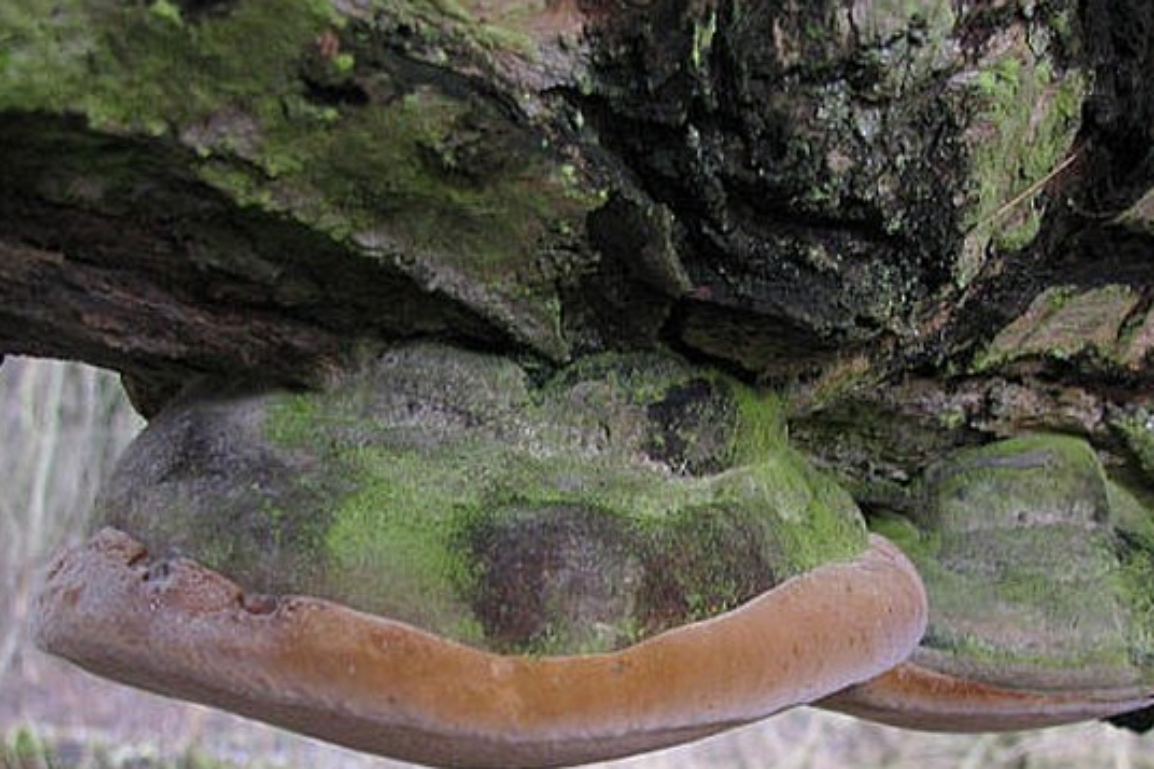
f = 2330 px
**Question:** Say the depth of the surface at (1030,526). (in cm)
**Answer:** 62.9 centimeters

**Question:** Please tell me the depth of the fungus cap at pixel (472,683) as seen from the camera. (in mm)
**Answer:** 481 millimeters

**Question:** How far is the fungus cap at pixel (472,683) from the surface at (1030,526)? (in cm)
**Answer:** 21.0 centimeters

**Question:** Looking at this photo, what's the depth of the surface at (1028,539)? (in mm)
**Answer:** 624 millimeters

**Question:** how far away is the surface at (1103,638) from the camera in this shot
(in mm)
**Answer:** 615 millimeters

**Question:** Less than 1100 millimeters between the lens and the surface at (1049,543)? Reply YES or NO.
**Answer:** YES

